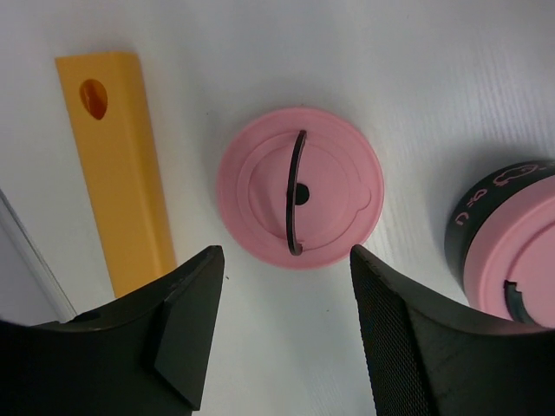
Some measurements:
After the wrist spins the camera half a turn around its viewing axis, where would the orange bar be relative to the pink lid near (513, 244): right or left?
Right
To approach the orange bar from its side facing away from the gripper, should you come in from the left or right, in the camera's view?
Left
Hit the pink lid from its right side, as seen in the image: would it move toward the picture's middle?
Yes
